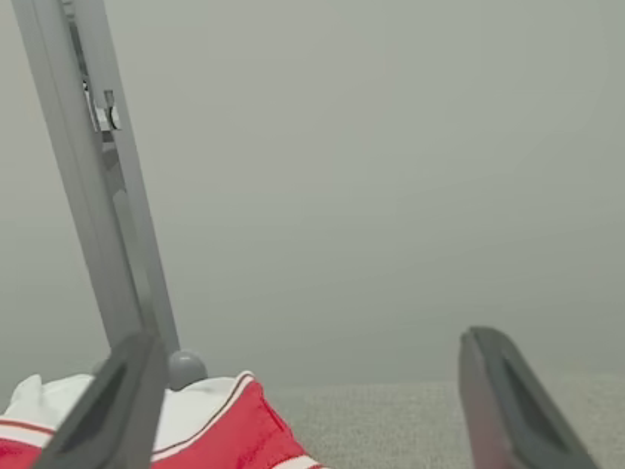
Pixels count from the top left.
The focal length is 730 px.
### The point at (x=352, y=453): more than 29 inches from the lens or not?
No

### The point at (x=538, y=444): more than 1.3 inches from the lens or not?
Yes

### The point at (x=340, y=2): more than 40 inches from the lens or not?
No

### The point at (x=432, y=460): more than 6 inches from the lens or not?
Yes

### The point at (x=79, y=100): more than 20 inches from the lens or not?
Yes

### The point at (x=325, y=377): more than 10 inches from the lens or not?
Yes

